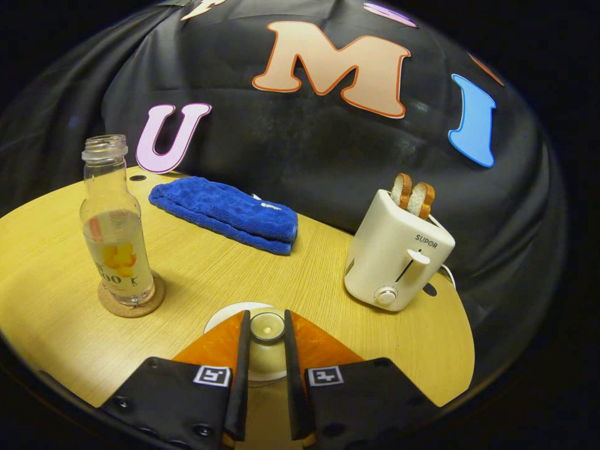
**Question:** Could you estimate how far the round cork coaster is from the camera (centimeters)? Format: JSON
**Answer:** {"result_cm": 14.3}

**Question:** How distant is the surface at (143, 186) from the surface at (141, 183) (centimeters)? Format: JSON
**Answer:** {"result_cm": 3.1}

**Question:** Locate the white toaster with one point. Format: JSON
**Answer:** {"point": [398, 253]}

